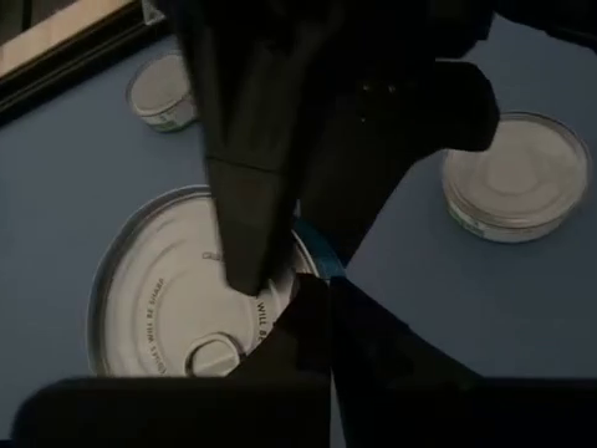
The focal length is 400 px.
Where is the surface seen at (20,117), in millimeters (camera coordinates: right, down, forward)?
(-363, -139, 522)

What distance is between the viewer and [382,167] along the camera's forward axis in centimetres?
13.6

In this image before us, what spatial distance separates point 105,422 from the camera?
0.117ft

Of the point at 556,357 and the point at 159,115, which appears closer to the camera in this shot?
the point at 556,357

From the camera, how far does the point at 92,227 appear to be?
0.40 m

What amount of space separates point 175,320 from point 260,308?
30mm

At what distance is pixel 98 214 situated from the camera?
0.41 m

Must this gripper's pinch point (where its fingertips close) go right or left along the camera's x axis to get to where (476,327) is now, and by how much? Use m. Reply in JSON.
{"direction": "right", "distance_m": 0.103}

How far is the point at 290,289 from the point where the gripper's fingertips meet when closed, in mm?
13

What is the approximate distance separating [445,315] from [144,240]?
203 mm

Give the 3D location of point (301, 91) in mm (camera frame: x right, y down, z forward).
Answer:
(1, -29, 88)

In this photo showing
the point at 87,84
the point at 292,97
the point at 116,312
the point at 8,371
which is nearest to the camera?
the point at 292,97

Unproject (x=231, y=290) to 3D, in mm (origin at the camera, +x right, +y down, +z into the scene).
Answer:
(-20, 20, 118)

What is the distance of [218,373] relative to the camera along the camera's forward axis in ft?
0.37

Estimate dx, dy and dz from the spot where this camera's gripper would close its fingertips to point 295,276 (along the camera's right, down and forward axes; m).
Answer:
(-0.011, -0.006, -0.001)

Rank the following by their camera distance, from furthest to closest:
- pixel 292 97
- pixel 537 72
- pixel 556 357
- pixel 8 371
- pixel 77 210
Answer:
pixel 77 210
pixel 8 371
pixel 537 72
pixel 556 357
pixel 292 97

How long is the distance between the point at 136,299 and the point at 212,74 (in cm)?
7.7

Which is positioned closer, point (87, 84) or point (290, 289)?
point (290, 289)

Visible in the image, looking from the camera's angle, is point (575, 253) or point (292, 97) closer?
point (292, 97)

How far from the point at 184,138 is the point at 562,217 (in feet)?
1.08

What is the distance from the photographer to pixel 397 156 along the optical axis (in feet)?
0.44

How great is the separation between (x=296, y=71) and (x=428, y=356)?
0.06 m

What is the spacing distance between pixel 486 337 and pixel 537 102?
18.0 cm

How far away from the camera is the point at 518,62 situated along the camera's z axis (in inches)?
12.51

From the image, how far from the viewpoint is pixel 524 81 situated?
0.31 m

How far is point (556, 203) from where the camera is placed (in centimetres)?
23.7

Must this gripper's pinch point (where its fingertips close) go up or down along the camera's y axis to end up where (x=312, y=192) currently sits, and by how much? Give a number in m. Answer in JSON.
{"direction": "up", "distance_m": 0.031}
